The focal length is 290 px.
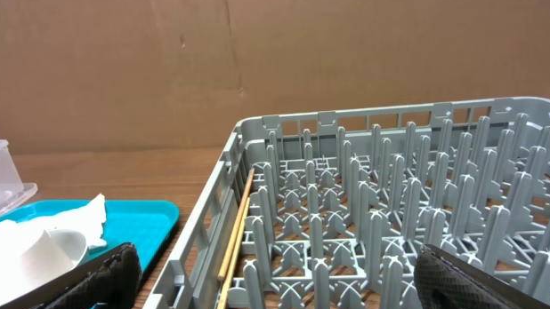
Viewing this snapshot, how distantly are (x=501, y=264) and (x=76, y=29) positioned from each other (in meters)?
0.791

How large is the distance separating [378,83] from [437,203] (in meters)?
0.280

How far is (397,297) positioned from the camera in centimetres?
21.6

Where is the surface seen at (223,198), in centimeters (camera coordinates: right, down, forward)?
(-6.0, 5.2, 34.0)

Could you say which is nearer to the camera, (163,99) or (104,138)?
(163,99)

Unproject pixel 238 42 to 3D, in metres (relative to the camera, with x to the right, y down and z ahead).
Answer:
(-0.072, -0.218, 0.558)

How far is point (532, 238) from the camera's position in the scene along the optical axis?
30.4 cm

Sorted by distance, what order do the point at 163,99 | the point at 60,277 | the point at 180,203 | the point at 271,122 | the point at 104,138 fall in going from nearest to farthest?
the point at 60,277, the point at 180,203, the point at 271,122, the point at 163,99, the point at 104,138

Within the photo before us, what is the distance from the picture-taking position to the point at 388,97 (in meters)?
0.568

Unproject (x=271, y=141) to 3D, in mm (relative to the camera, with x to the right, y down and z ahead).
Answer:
(-5, -22, 485)

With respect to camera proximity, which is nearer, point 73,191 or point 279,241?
point 279,241

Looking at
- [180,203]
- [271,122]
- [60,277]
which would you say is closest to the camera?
[60,277]

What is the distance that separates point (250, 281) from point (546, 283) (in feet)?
0.692

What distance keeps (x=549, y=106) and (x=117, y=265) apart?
0.566m

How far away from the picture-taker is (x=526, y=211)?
32.4cm

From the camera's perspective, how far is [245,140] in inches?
19.43

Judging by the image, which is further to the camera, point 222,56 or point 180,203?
point 222,56

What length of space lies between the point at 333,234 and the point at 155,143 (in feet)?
1.642

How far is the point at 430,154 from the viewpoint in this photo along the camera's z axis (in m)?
0.488

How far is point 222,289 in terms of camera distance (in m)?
0.274

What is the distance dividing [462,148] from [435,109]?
0.354 feet

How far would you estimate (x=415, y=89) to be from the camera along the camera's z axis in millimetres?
556

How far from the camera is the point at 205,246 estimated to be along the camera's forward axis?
10.50 inches
